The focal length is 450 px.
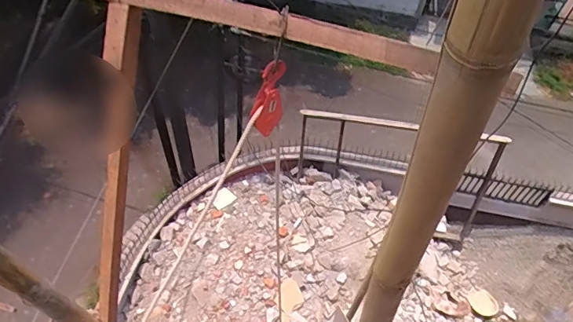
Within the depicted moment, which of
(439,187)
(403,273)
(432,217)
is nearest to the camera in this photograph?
(439,187)

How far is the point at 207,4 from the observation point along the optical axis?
3.747 feet

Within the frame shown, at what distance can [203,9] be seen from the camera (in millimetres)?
1178

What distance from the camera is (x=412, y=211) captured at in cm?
52.1

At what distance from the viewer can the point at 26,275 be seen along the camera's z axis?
0.92 metres

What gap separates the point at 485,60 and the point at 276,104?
0.94m

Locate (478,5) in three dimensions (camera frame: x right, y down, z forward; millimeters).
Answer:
(133, -107, 311)

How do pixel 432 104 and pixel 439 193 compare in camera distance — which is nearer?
pixel 432 104

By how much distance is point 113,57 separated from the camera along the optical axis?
133.3cm

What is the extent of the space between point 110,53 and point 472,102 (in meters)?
1.18

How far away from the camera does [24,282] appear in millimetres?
937

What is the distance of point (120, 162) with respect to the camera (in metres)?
1.25

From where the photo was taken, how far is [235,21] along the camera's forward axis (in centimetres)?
115.2

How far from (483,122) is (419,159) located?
0.262ft

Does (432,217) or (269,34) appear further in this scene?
(269,34)

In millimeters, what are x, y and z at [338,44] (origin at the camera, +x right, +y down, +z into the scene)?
(122, -272, 1049)

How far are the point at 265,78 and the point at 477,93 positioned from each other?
89.1cm

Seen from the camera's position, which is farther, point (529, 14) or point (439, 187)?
point (439, 187)

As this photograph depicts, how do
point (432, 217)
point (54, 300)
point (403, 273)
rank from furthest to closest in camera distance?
point (54, 300) > point (403, 273) > point (432, 217)

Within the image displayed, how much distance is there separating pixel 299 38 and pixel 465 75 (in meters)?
0.79

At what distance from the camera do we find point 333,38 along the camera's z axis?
41.65 inches

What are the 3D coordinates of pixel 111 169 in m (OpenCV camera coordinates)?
(-0.488, 0.023, 1.250)

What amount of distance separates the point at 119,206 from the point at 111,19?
550 mm
